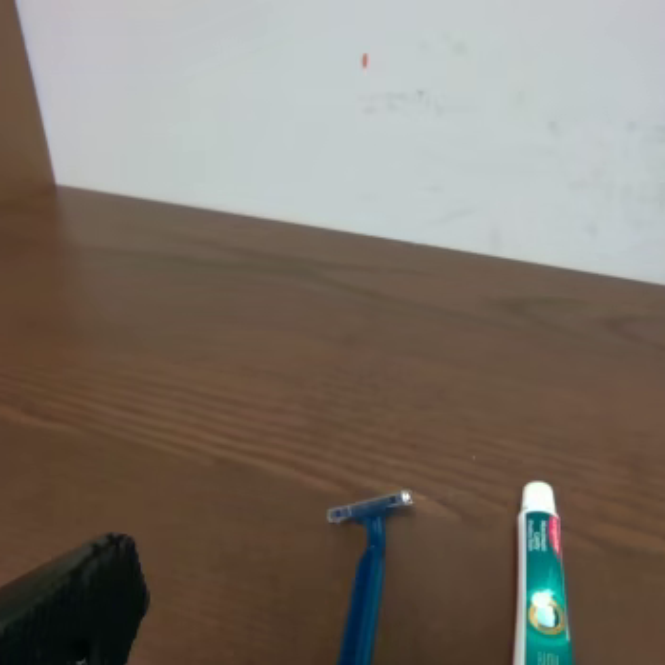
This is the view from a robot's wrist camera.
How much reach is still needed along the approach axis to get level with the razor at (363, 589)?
Estimated 5 inches.
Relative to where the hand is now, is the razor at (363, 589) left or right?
left
